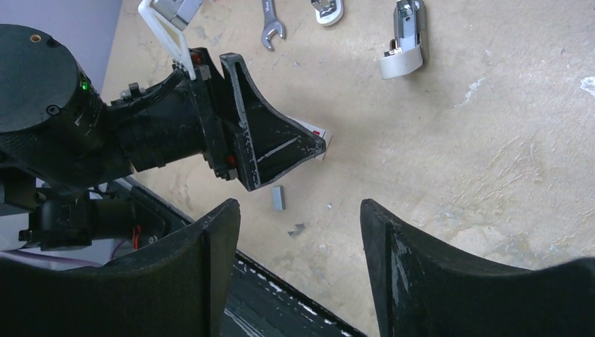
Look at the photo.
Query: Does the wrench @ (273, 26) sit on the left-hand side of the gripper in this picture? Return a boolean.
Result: True
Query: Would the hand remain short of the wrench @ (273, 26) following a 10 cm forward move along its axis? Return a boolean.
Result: True
